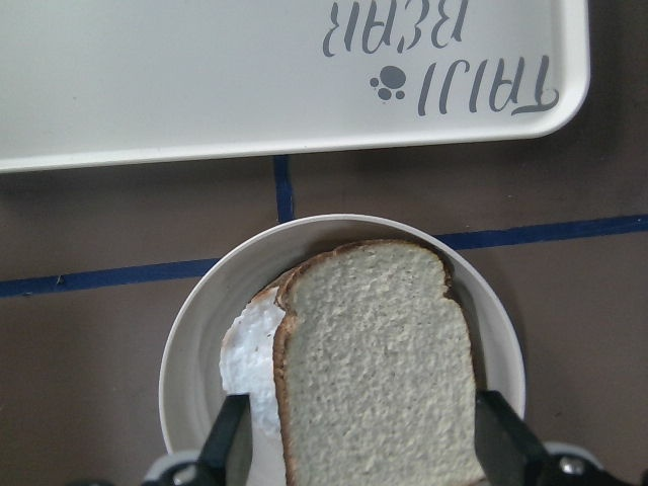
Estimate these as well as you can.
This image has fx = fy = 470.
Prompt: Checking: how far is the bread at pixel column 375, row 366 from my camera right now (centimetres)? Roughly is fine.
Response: About 24 cm from the camera.

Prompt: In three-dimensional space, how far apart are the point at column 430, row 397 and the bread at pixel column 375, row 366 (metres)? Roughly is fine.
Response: About 0.03 m.

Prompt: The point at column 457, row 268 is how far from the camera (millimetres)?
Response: It's 252 mm away.

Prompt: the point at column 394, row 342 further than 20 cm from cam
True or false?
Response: True

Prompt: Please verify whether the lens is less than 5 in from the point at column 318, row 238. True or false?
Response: False

